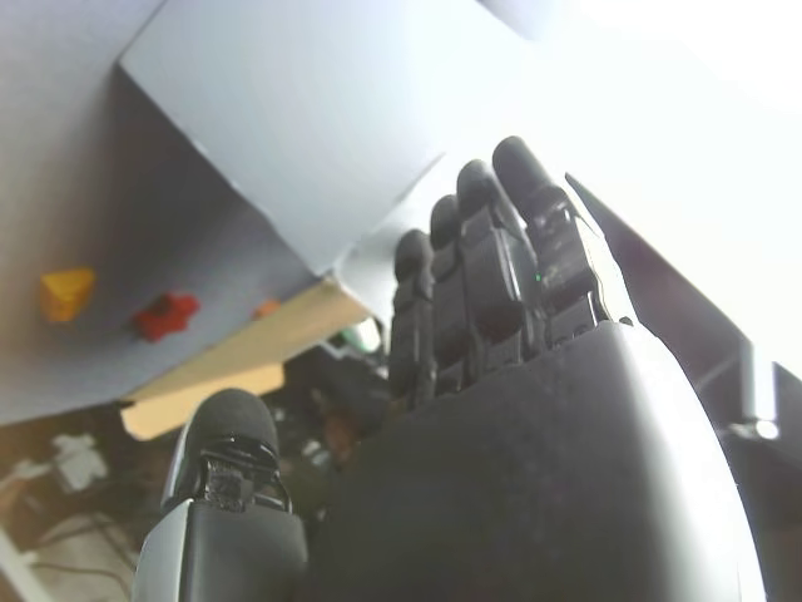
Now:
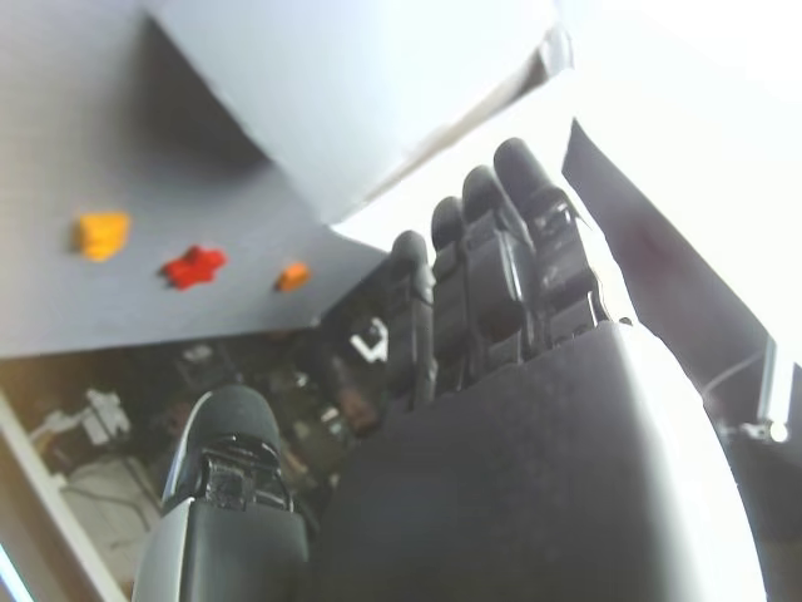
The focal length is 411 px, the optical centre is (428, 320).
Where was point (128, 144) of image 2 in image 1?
[94, 198]
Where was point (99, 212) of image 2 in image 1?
[62, 270]
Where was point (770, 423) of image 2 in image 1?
[755, 421]
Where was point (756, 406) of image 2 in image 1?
[740, 406]
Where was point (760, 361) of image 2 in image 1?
[737, 364]
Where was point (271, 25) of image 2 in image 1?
[248, 73]
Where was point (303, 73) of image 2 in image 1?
[286, 120]
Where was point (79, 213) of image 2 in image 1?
[41, 274]
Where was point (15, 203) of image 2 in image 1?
out of view
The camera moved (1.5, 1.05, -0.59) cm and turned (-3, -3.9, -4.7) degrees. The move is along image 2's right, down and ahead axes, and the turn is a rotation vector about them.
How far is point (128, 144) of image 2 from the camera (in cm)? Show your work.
Same point in image 1: (94, 198)
Lens distortion: small
Without the rotation = (94, 198) rotated by (3, 3.9, 4.7) degrees = (144, 156)
Disparity in x = 144 - 128 = 16 px
Pixels from centre = 144 - 428 = -284 px
Depth = (focal length * move right - pixels from centre * move ahead) / disparity = (411 * 1.5 - (-284) * (-0.59)) / 16 = (616.5 - 167.56) / 16 = 448.94 / 16 = 28.1 cm
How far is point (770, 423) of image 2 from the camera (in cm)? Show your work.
Same point in image 1: (755, 421)
Lens distortion: small
Without the rotation = (755, 421) rotated by (3, 3.9, 4.7) degrees = (789, 432)
Disparity in x = 789 - 770 = 19 px
Pixels from centre = 789 - 428 = 361 px
Depth = (focal length * move right - pixels from centre * move ahead) / disparity = (411 * 1.5 - 361 * (-0.59)) / 19 = (616.5 - (-212.99)) / 19 = 829.49 / 19 = 43.7 cm
